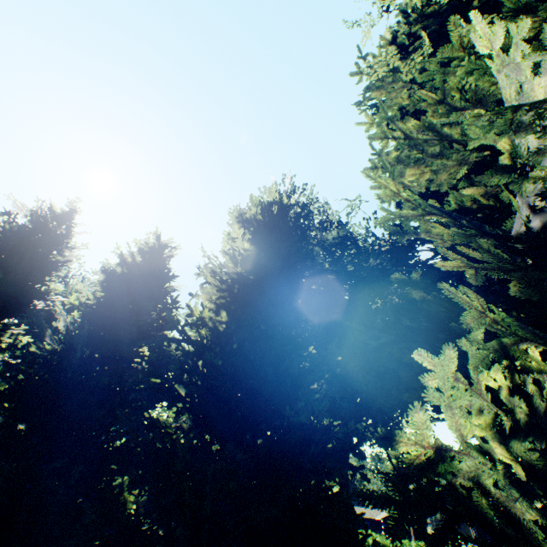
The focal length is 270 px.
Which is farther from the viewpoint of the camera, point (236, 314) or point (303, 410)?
point (303, 410)

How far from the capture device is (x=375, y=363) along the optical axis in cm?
1723

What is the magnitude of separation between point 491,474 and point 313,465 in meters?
4.38

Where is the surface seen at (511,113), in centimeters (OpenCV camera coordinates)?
(277, -186, 318)

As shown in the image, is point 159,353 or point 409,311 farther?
point 159,353

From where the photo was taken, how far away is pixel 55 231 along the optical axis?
43.9 feet

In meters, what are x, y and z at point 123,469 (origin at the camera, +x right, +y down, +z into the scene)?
(-2.95, 3.86, 5.38)

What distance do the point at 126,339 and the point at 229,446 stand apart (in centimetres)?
616

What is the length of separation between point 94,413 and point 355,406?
1664 cm

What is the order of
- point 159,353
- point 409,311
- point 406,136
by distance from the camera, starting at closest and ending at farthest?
point 409,311 → point 406,136 → point 159,353

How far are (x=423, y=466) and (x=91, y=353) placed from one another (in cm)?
983

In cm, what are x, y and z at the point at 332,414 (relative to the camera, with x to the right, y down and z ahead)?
(501, 1192, 2305)

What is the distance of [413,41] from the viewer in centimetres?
922

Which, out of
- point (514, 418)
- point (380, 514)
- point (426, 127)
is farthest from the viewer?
point (380, 514)

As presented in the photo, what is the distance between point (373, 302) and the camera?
74.8ft

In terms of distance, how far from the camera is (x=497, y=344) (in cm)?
294

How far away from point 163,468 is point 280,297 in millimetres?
6789

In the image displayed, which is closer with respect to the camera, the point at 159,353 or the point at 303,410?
the point at 303,410

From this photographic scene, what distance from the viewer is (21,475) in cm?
561

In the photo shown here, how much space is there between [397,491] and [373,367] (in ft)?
46.8

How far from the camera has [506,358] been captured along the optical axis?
4918 mm

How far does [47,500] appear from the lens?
19.9ft

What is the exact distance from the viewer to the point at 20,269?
11422mm
